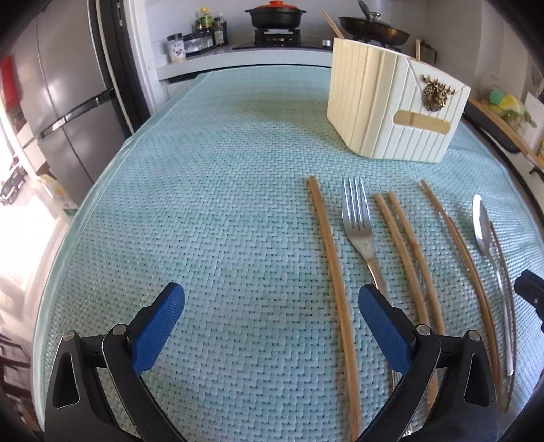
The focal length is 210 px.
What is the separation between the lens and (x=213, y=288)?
0.431 ft

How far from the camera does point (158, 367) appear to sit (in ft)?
0.317

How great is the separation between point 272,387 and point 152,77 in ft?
2.573

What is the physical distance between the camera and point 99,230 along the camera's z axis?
162 mm

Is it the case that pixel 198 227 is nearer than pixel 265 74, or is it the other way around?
pixel 198 227

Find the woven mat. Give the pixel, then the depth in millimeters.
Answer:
[204, 204], 175 millimeters

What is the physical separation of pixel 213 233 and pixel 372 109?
7.28 inches

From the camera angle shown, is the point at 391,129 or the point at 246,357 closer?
the point at 246,357

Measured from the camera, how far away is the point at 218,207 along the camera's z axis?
0.566 ft

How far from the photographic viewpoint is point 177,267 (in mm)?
140

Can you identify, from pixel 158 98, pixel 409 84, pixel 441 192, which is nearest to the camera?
pixel 409 84

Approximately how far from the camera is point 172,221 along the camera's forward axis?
0.542 feet

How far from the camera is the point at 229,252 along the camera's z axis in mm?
147

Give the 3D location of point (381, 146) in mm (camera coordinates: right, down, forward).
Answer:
(119, -85, 191)

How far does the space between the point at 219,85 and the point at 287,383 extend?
52.1 cm

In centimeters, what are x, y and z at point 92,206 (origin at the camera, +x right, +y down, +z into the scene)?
(-21.1, -2.2, 18.3)

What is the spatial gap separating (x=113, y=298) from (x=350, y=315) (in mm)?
173

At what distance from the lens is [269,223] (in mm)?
161
